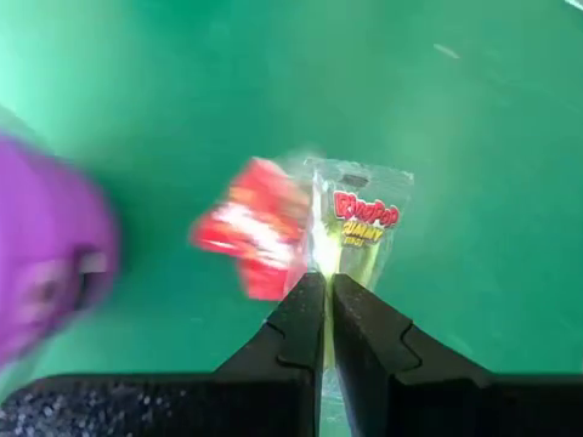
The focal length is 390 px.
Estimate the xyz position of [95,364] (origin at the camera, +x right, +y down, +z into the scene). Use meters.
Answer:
(-0.138, 0.103, 0.274)

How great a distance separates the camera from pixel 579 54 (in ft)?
0.781

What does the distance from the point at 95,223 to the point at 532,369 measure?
0.276 meters

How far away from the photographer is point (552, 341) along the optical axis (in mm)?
239

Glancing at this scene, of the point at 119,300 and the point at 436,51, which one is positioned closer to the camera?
the point at 436,51

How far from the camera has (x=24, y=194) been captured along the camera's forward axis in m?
0.149

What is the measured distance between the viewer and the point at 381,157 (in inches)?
9.92

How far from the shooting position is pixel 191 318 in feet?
0.873

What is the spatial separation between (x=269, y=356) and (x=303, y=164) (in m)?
0.203

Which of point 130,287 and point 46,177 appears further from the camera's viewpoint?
point 130,287

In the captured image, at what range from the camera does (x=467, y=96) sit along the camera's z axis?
246 mm

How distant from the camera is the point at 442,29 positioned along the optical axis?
0.248 m

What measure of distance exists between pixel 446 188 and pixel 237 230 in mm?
134

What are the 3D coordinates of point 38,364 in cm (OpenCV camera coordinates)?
(-18.2, 10.5, 27.9)

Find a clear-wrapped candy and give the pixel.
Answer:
(362,225)

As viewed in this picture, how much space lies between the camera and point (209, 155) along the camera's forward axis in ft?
0.871

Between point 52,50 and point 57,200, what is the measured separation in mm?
170
